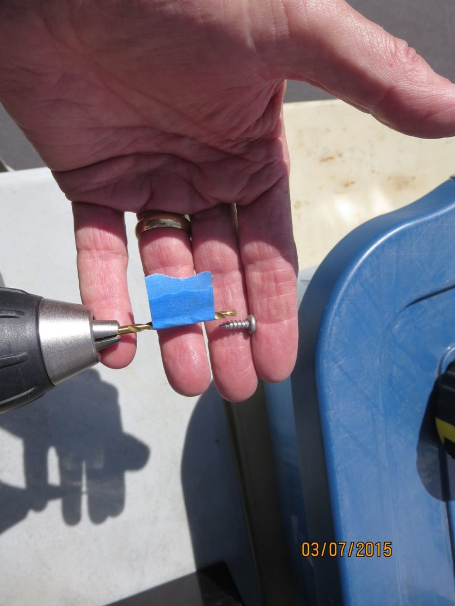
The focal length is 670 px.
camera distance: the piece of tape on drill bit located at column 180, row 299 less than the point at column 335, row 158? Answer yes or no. yes
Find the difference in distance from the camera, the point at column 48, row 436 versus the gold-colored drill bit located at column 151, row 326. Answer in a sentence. How much farther the point at column 48, row 436 is than the gold-colored drill bit located at column 151, row 326 from the camera: 4.0 cm.
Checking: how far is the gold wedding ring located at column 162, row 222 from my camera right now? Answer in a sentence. The gold wedding ring located at column 162, row 222 has a depth from the camera of 27.9 cm.
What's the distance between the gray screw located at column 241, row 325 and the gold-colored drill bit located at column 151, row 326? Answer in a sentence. Measured in 3D, the distance from the gray screw located at column 241, row 325 to the gold-colored drill bit located at column 151, row 326 is 3.6 cm.
